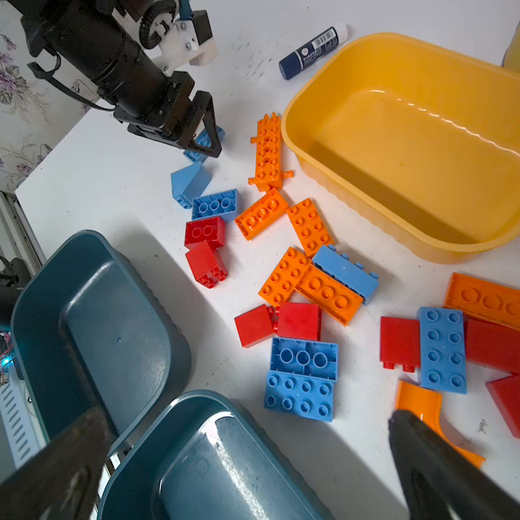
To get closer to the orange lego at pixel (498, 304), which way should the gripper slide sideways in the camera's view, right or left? right
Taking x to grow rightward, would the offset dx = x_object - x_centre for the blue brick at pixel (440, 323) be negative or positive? positive
